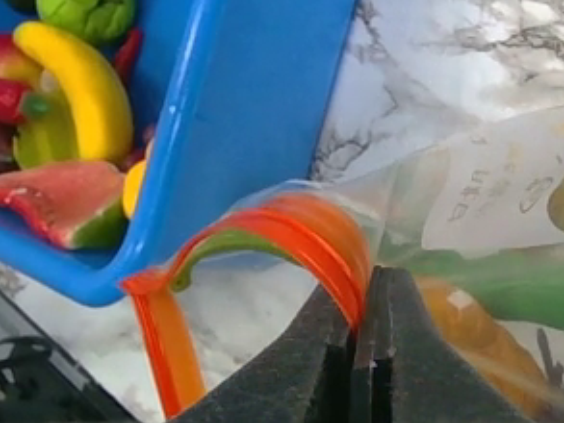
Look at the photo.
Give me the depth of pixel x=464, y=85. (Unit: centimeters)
Around 43.3 centimetres.

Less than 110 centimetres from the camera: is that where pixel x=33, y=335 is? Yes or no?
Yes.

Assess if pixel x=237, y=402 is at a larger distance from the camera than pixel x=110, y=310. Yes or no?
No.

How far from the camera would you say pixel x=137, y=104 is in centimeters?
Around 62.2 centimetres.

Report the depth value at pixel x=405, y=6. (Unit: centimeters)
Around 47.2 centimetres.

